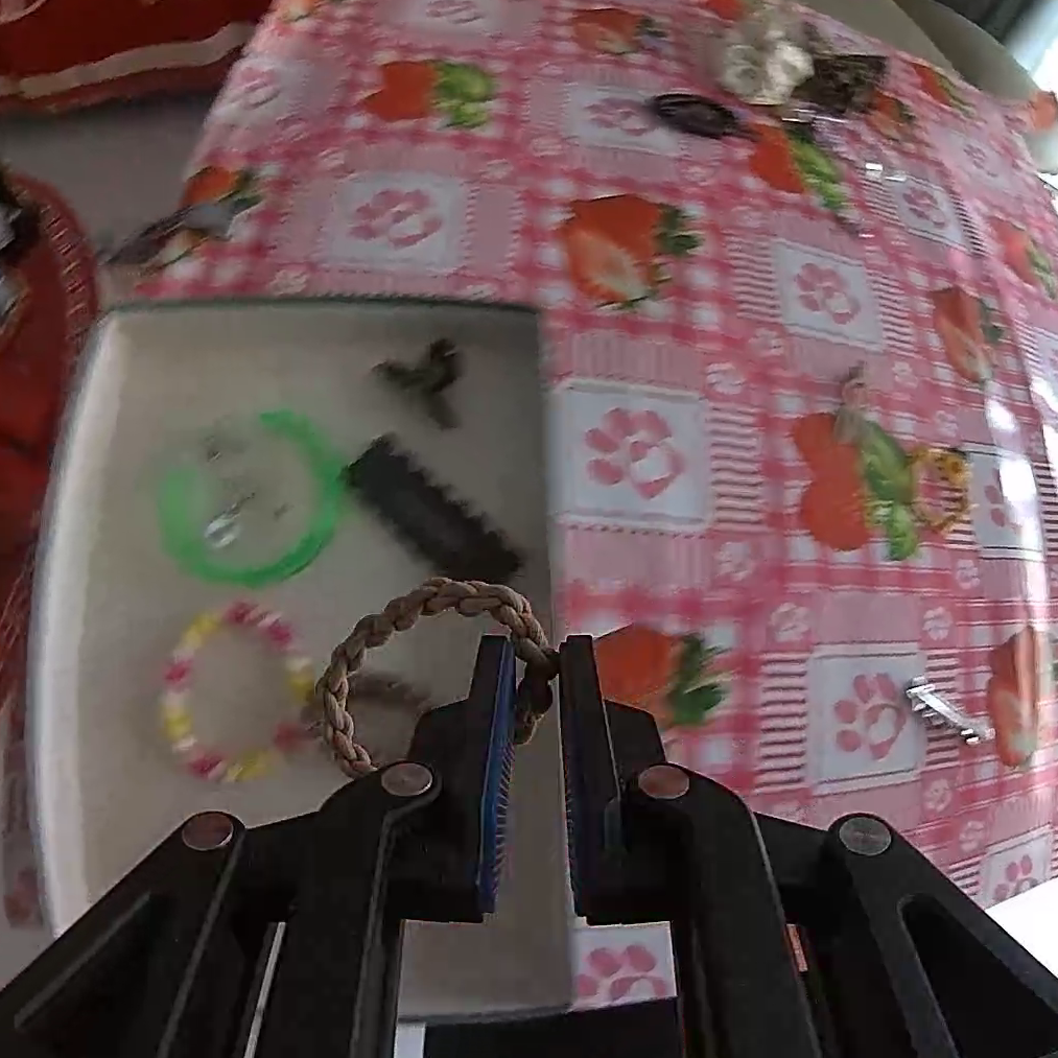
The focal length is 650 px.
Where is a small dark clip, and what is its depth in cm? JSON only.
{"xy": [421, 378], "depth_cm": 27.1}
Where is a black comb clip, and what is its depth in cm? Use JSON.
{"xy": [430, 514], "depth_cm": 26.2}
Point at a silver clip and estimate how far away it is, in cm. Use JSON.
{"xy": [942, 704], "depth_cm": 27.7}
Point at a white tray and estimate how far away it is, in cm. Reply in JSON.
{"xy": [115, 609], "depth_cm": 23.0}
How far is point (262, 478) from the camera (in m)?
0.257
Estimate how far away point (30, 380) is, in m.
0.436
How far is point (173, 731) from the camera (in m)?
0.212
